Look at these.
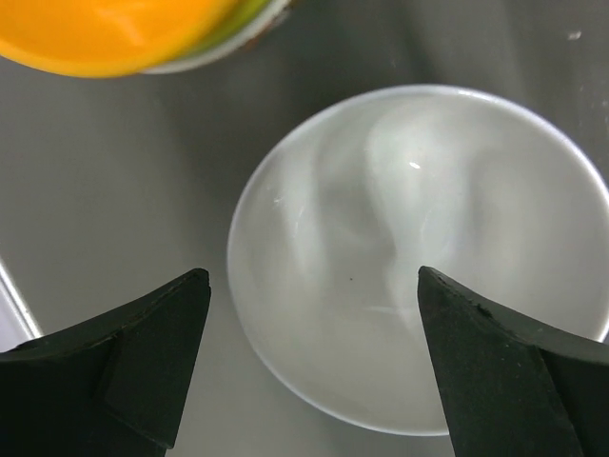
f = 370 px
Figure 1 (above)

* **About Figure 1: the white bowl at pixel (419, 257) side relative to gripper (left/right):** right
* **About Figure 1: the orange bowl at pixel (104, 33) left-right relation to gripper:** left
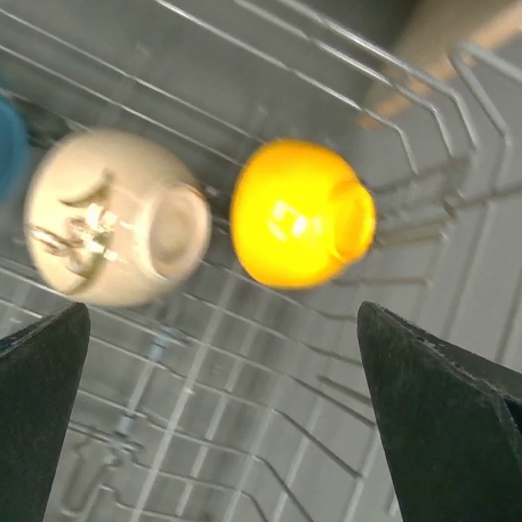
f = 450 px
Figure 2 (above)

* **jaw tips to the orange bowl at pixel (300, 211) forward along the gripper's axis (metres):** 0.122
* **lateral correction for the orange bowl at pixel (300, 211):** right
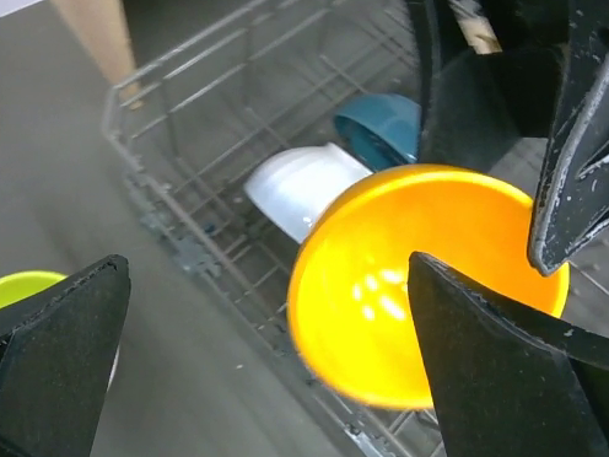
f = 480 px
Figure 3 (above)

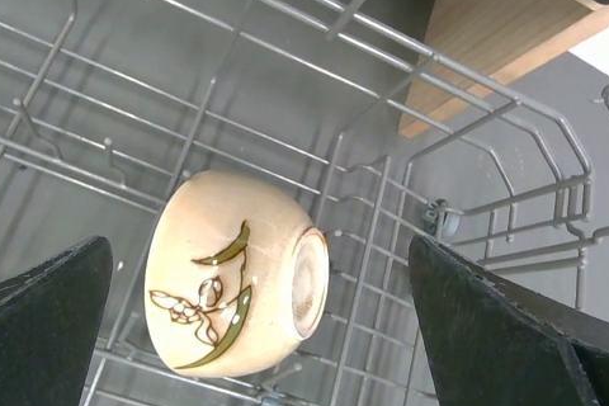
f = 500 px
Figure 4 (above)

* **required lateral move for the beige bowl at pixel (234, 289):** left
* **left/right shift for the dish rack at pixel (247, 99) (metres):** 0.016 to the left
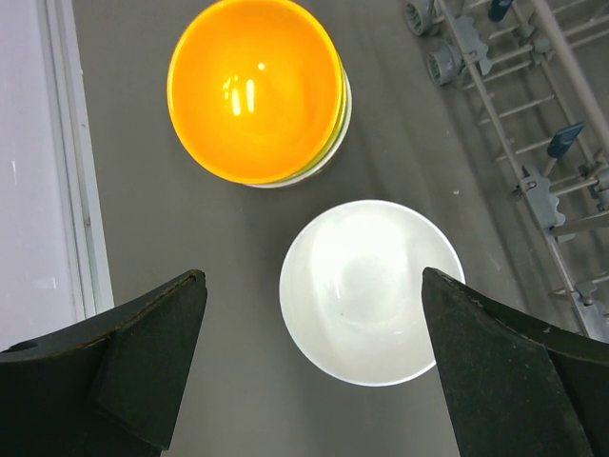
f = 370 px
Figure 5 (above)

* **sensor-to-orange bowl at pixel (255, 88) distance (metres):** 0.252
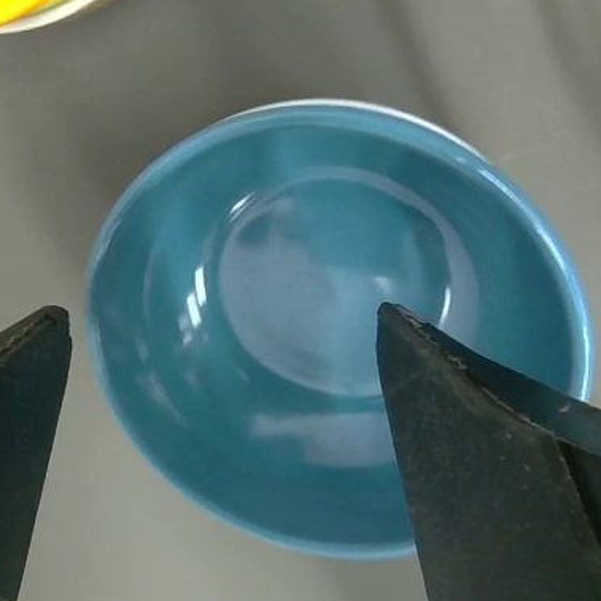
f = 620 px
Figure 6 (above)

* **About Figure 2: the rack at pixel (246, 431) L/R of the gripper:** right
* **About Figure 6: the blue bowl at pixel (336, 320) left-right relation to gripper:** right
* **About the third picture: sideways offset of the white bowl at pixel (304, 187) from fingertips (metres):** 0.026 to the right
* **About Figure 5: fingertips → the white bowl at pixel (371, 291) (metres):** 0.156
